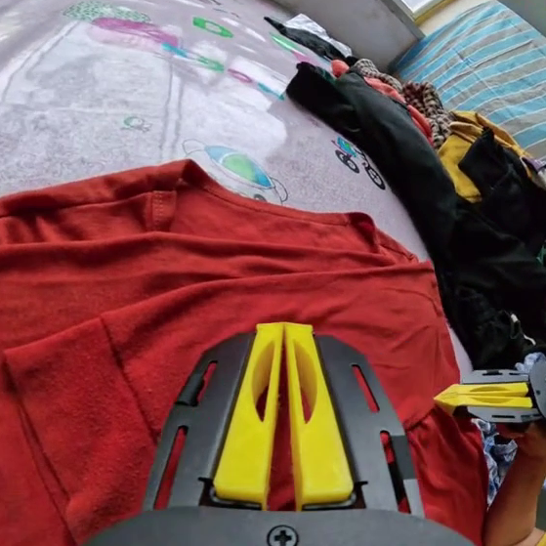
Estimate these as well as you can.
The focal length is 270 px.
Q: Camera distance of the point at x=255, y=146 in centimeters? Roughly is fine. Answer in a sentence.
A: The camera sees the point at x=255, y=146 at a depth of 37cm.
Q: Camera distance of the point at x=322, y=211 in centimeters? Roughly is fine. Answer in a sentence.
A: The camera sees the point at x=322, y=211 at a depth of 39cm.
Q: Camera distance of the point at x=34, y=242 in centimeters? Roughly is fine. Answer in a sentence.
A: The camera sees the point at x=34, y=242 at a depth of 15cm.
Q: Camera distance of the point at x=460, y=229 in centimeters? Roughly is fine. Answer in a sentence.
A: The camera sees the point at x=460, y=229 at a depth of 63cm.
Q: Camera distance of the point at x=76, y=264 in centimeters? Roughly is fine. Answer in a sentence.
A: The camera sees the point at x=76, y=264 at a depth of 16cm.
Q: Camera distance of the point at x=452, y=296 in centimeters? Roughly is fine. Answer in a sentence.
A: The camera sees the point at x=452, y=296 at a depth of 57cm.
Q: Please determine how far apart the point at x=76, y=264 and the point at x=452, y=296 are. Give it in centimeters. Roughly is fine. Answer in a sentence.
A: The actual distance between the point at x=76, y=264 and the point at x=452, y=296 is close to 69cm.
Q: Could you estimate how far the point at x=142, y=298 is from the camera in centimeters? Roughly is fine. Answer in a sentence.
A: The estimated depth of the point at x=142, y=298 from the camera is 18cm.
